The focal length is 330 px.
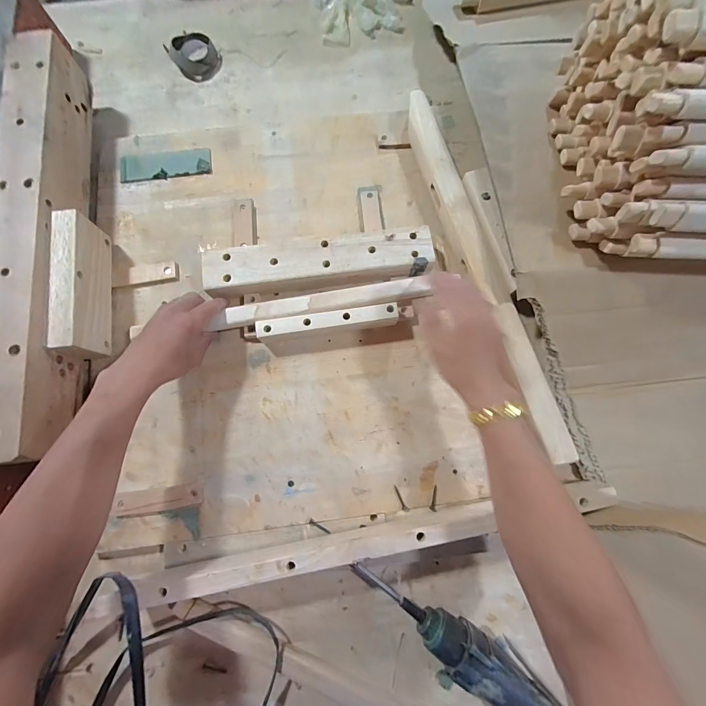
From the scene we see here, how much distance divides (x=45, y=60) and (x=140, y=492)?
1.936 ft

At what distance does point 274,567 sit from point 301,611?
0.101 meters

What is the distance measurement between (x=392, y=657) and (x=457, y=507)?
0.187m

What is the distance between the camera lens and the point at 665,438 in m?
0.408

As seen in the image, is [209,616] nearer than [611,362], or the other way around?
[209,616]

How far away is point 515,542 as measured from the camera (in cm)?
29.8

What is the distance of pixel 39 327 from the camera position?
37.3 centimetres

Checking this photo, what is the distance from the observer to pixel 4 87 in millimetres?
436

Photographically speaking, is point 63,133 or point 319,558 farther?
point 63,133

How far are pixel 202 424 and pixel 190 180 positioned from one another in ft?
1.211

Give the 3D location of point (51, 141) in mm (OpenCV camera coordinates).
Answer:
(-393, -276, 433)

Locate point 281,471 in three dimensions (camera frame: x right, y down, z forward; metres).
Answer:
(-0.090, 0.149, 0.416)

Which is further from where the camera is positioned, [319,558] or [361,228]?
[361,228]

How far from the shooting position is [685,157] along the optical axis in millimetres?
288

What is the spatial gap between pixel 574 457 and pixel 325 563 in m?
0.307

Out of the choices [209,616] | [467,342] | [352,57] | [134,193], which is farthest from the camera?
[352,57]

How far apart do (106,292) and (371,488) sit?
434mm

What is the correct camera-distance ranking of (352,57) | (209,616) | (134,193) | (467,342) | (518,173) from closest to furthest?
(467,342) < (209,616) < (518,173) < (134,193) < (352,57)

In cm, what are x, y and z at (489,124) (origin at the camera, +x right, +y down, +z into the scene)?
(19.0, -31.7, 46.0)

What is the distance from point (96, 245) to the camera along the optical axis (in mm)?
436

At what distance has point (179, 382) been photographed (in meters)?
0.434

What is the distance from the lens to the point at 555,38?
52.2cm

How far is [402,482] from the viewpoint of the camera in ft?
1.361
